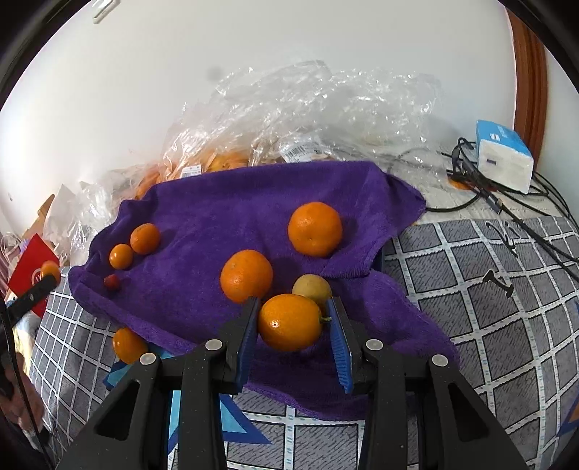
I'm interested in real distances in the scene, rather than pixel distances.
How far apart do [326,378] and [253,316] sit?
0.191 ft

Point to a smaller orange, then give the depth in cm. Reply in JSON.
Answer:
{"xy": [289, 321], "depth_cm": 9.9}

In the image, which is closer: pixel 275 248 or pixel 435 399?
pixel 435 399

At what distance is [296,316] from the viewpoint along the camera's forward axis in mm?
100

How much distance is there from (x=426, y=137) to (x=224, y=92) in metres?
0.312

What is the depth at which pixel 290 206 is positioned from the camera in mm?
232

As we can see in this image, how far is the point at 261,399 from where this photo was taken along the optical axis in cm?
11.6

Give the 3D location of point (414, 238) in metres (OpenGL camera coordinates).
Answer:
(0.105, 0.006, -0.173)

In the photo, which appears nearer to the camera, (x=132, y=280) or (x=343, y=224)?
(x=343, y=224)

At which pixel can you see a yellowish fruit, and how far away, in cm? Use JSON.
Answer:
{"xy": [312, 288], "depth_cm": 13.6}

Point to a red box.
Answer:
[30, 267]

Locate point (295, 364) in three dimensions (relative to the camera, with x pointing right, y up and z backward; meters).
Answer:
(0.001, -0.073, -0.124)

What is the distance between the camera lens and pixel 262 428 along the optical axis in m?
0.102

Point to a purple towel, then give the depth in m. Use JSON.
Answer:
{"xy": [224, 202], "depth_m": 0.268}

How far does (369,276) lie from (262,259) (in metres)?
0.072

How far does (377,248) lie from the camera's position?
0.444ft

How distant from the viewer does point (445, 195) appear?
0.669 feet

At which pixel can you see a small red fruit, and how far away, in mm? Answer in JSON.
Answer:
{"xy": [111, 281], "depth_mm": 191}

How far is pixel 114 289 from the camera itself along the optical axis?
0.193 m

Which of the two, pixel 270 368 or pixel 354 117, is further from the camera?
pixel 354 117

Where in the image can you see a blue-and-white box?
(503, 155)

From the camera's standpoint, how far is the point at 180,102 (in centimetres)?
32.0

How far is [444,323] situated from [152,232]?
0.983ft
